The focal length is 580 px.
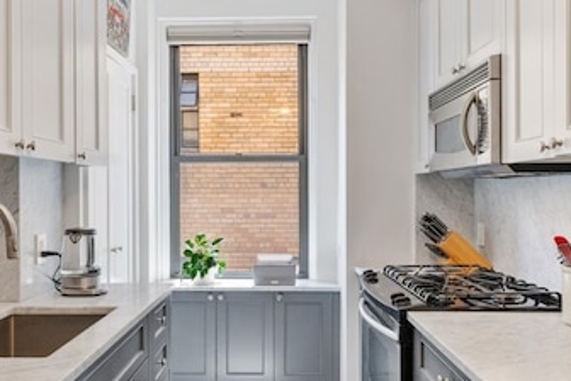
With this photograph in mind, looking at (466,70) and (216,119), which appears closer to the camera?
(466,70)

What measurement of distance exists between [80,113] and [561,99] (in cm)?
175

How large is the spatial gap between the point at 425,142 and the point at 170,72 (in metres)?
1.98

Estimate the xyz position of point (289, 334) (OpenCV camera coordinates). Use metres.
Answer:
(0.02, 0.92, 3.69)

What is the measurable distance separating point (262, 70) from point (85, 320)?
8.34 ft

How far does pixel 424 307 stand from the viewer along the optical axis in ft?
6.80

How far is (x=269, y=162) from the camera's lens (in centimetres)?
415

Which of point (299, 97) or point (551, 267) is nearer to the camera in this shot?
point (551, 267)

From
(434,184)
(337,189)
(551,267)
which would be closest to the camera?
(551,267)

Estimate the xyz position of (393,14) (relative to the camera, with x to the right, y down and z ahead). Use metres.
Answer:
(0.61, -1.00, 3.35)

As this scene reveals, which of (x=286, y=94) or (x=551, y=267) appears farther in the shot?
(x=286, y=94)

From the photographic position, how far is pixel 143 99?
11.5 feet

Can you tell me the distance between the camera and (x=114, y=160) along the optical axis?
3209 millimetres

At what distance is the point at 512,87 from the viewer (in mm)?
2057

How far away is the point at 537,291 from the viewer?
228 cm

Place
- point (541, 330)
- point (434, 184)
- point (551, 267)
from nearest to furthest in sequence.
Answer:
point (541, 330), point (551, 267), point (434, 184)

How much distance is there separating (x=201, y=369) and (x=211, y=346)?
6.6 inches

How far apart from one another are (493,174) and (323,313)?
1604 mm

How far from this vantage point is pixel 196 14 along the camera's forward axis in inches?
155

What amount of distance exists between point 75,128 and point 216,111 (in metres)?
1.93

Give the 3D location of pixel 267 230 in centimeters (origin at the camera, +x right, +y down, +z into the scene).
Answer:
(-13, 29, 414)

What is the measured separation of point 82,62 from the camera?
2.36 meters

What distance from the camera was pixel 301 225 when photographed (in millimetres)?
4139
